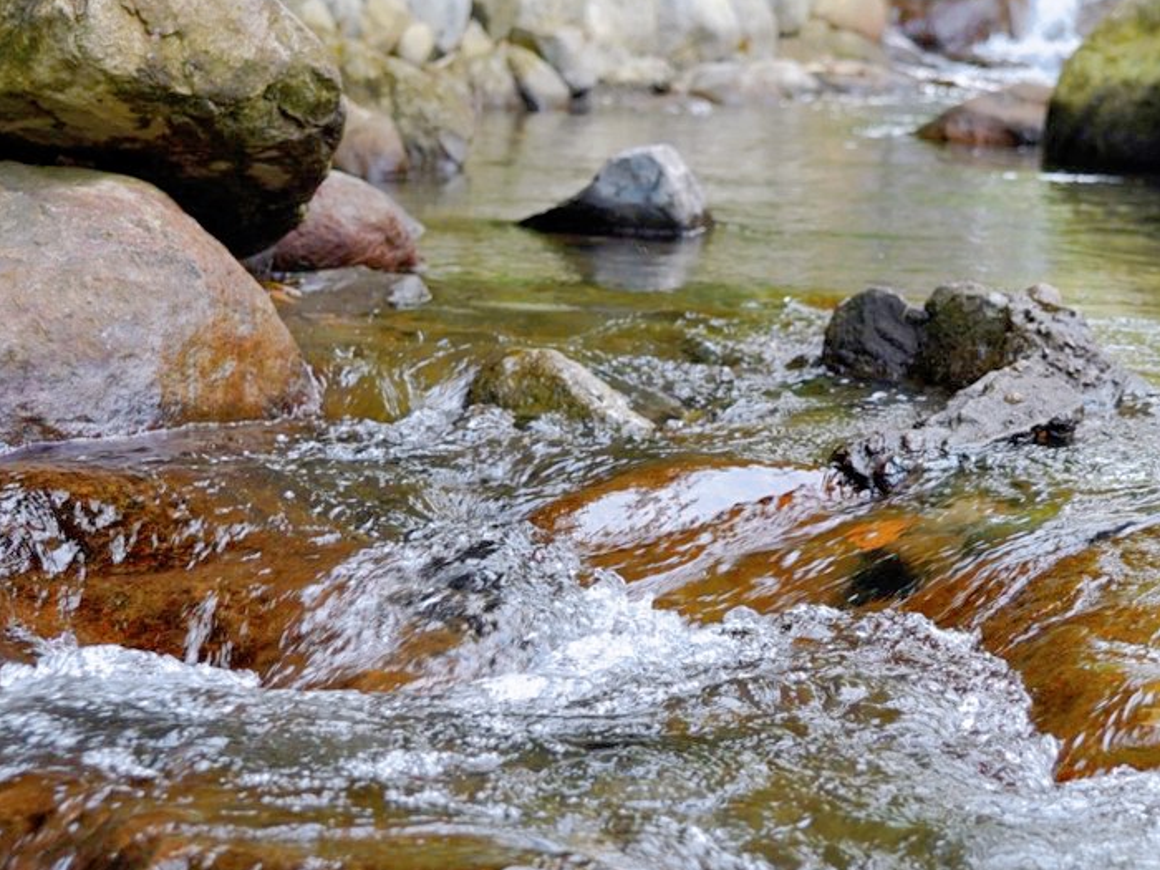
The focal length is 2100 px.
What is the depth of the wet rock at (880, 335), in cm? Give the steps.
Opposite edges: (829, 320), (920, 350)
Physical size ≈ 25.1 cm
Size in the image = √((920 − 829)² + (350 − 320)²) = 96 px
Distance from the camera = focal length × physical size / size in the image = 2100 × 25.1 / 96 = 549.1 cm
